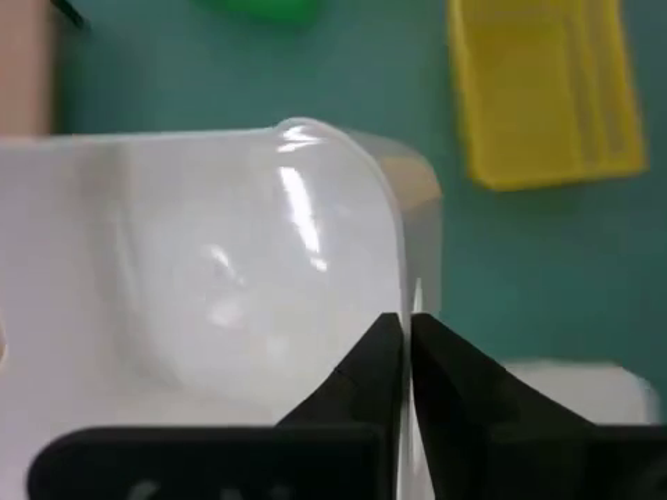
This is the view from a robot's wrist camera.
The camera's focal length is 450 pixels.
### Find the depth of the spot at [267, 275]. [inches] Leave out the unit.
8.0

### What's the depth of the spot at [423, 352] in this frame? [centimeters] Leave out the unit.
8.6

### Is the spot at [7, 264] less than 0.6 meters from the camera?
Yes.

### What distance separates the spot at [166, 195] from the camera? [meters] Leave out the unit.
0.218

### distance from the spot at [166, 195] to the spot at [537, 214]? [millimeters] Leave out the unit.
279

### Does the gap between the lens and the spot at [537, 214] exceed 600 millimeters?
No.

